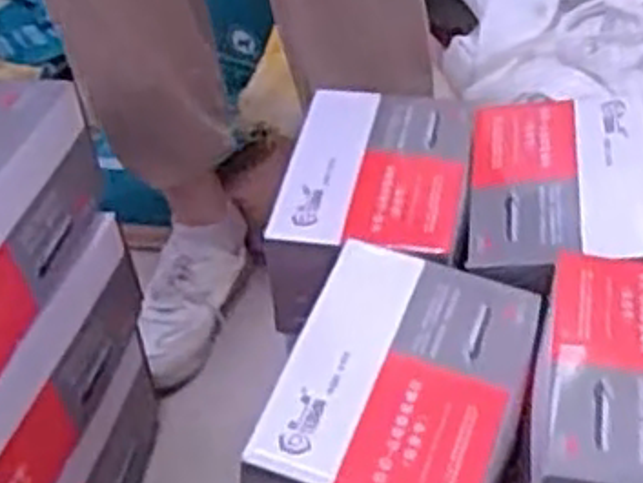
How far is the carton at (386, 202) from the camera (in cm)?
81.1
